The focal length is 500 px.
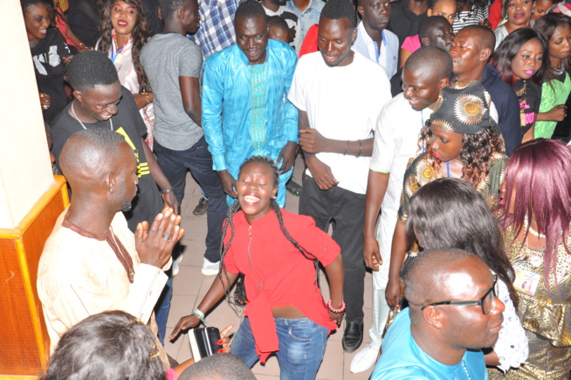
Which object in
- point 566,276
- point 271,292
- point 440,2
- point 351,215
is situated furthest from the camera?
point 440,2

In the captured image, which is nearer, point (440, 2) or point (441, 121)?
point (441, 121)

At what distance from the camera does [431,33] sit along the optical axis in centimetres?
457

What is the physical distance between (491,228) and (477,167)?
0.66 m

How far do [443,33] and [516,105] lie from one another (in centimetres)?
114

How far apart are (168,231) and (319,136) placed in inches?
64.2

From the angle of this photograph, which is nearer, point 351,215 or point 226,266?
point 226,266

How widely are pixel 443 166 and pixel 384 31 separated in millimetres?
2472

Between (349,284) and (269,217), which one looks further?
(349,284)

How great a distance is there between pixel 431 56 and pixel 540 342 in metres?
1.75

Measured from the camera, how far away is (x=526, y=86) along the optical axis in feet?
14.3

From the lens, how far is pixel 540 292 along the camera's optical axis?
2273 millimetres

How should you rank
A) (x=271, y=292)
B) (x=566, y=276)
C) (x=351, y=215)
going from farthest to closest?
(x=351, y=215)
(x=271, y=292)
(x=566, y=276)

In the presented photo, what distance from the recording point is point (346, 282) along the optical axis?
3.72 metres

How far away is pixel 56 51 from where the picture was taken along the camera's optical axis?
16.1 ft

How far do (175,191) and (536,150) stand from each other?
3059 mm

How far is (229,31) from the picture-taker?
18.6 ft

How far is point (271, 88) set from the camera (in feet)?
12.9

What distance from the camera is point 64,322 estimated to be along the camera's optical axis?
2.14 meters

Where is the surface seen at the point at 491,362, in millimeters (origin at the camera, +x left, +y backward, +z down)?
(-948, -2291, 797)

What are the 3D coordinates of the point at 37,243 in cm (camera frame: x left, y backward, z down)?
(130, -261, 28)

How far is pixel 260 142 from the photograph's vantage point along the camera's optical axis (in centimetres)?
403

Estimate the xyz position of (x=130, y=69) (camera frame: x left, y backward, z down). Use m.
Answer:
(1.40, -4.49, -1.09)
